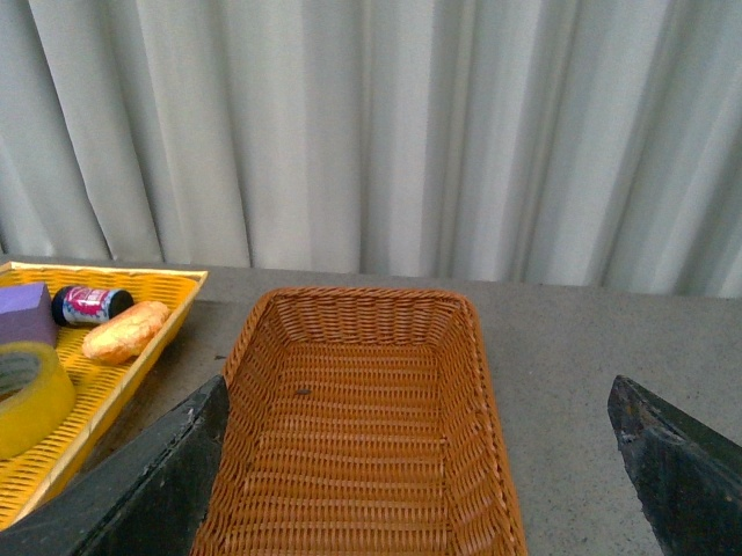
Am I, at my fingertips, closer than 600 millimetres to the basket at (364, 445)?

Yes.

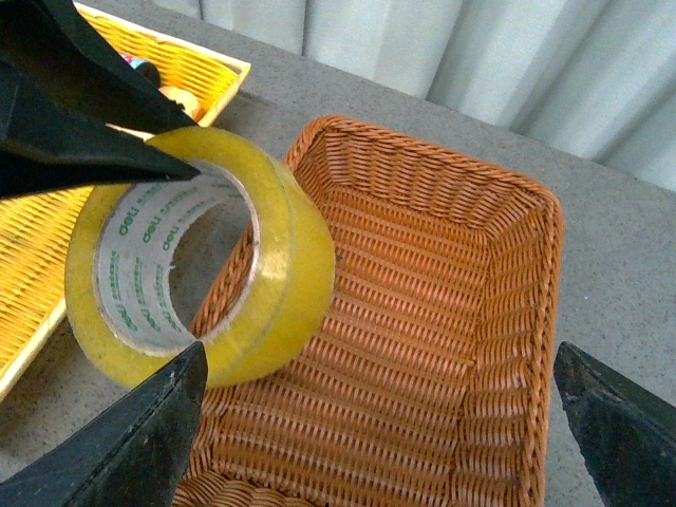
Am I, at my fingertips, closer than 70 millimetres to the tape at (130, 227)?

No.

